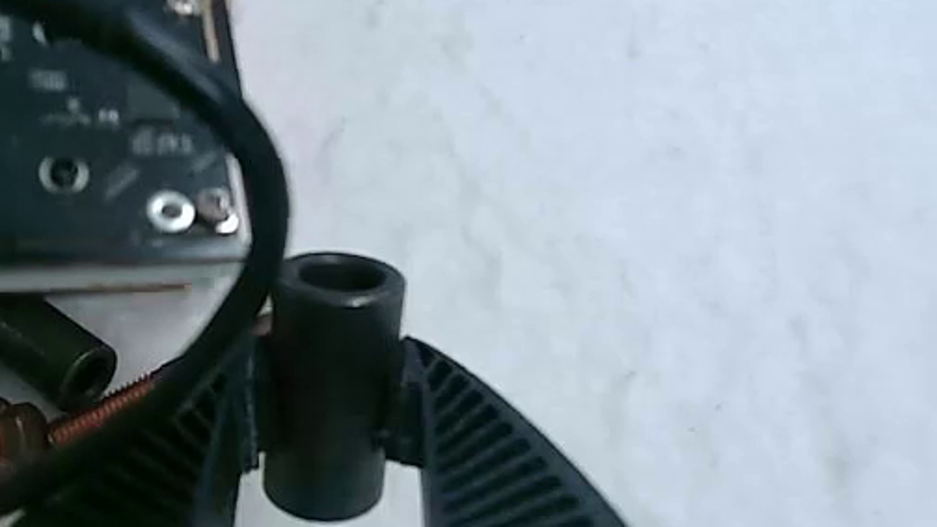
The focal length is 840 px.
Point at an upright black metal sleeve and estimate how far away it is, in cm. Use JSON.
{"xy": [332, 444], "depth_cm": 12.9}
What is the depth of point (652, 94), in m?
0.268
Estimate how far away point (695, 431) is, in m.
0.201
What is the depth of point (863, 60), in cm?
27.4
